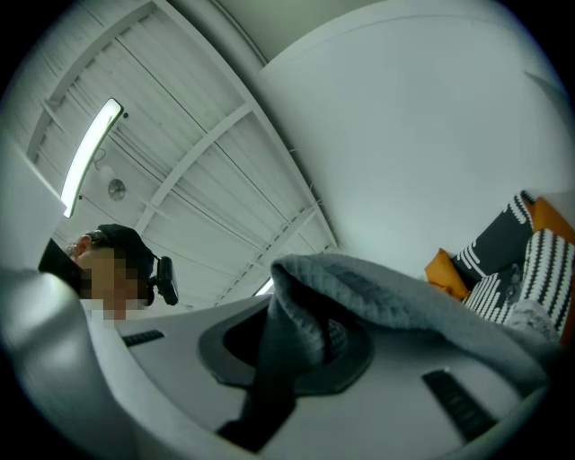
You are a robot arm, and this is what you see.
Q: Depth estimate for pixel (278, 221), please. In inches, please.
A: 85.4 in.
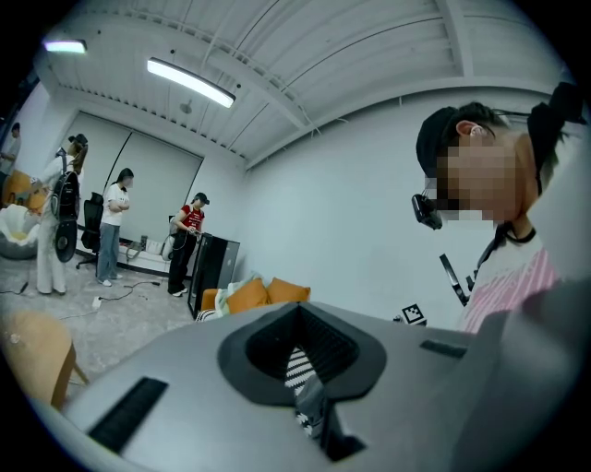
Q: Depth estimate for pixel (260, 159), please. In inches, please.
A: 88.8 in.
